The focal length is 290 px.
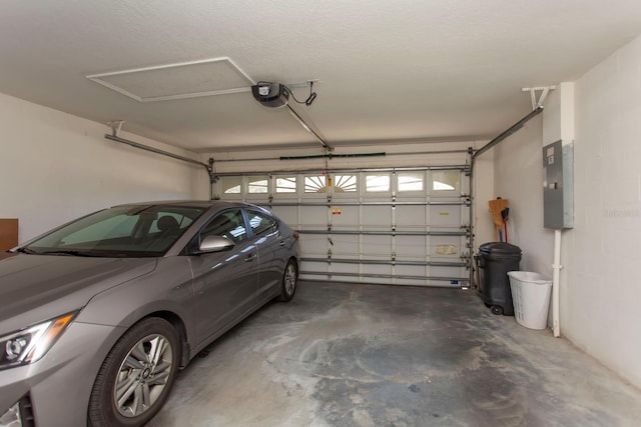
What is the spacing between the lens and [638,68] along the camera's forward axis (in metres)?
2.23

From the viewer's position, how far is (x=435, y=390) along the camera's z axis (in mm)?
2182

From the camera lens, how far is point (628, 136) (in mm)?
2322

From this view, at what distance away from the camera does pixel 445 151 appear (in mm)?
5418

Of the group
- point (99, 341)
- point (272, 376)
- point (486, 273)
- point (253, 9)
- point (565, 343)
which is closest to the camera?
point (99, 341)

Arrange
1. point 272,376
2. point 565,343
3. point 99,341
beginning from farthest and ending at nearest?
point 565,343 > point 272,376 > point 99,341

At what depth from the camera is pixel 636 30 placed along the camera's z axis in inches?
84.6

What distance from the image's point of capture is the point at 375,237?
566 cm

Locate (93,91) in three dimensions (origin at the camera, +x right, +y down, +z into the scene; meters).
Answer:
(-2.49, -1.34, 3.16)

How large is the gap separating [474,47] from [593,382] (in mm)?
2848

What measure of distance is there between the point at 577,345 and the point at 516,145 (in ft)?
9.27

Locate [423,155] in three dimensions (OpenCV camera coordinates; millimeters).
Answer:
(1975, -1118, 5527)

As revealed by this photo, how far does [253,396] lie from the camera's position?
83.0 inches

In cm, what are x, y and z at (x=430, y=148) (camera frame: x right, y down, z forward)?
(209, -124, 548)

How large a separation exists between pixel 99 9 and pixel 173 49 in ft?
1.76

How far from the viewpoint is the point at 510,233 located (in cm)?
456

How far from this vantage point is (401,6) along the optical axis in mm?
1839

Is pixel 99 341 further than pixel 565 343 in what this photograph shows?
No

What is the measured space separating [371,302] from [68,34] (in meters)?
4.40

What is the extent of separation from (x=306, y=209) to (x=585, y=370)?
455 cm

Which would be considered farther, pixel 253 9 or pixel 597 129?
pixel 597 129

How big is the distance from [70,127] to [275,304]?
3.70 metres

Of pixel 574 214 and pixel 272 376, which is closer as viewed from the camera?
pixel 272 376
